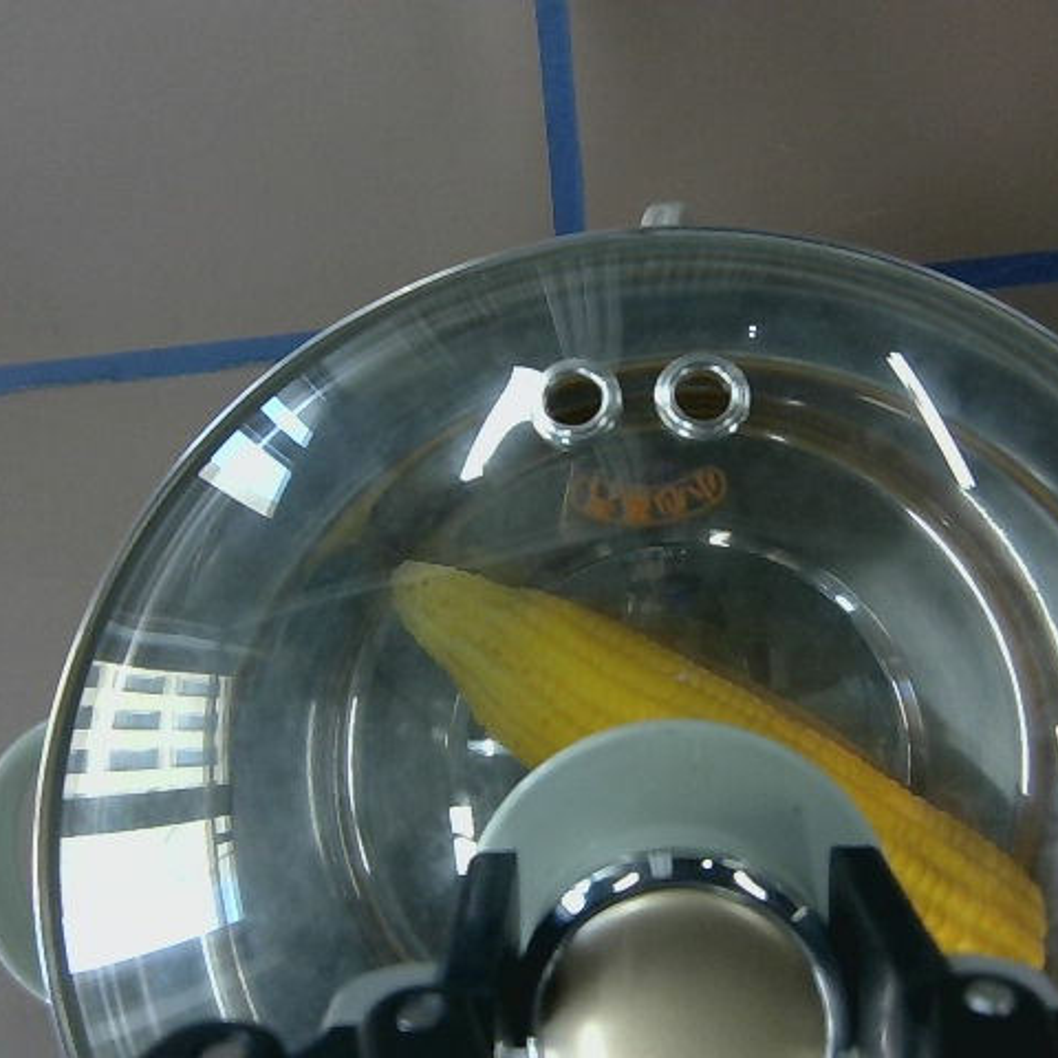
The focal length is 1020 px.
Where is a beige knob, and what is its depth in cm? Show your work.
Location: (679, 995)
Edge pixels: (552, 973), (812, 973)
Size in the image = 812 - 552 = 260 px
Actual size ~ 3.3 cm
Depth = focal length * actual size / size in the image = 1020 * 3.3 / 260 = 12.9 cm
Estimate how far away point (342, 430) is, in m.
0.21
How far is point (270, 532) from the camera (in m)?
0.21
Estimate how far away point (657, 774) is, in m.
0.15
